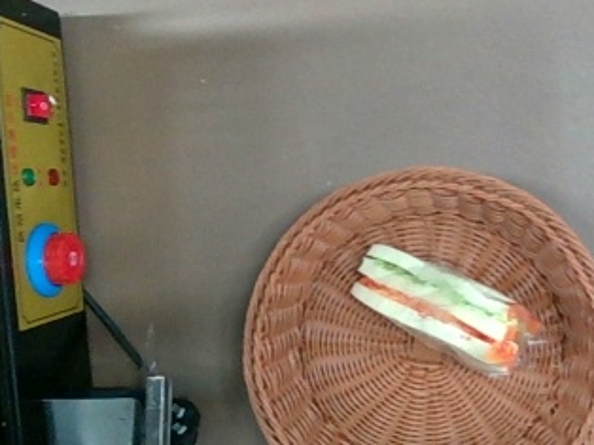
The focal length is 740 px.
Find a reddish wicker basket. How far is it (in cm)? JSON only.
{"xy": [331, 428], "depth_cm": 62.2}
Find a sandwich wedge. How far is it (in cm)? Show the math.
Position in the image: (443, 305)
Endpoints: (430, 337), (462, 277)
Span in pixels = sqrt((462 - 430)**2 + (337 - 277)**2) = 68 px
True span ~ 4.9 cm
Distance = focal length * true span / span in pixels = 740 * 4.9 / 68 = 53.3 cm
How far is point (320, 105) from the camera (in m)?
0.62
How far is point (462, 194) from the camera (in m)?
0.57
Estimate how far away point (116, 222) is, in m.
0.64
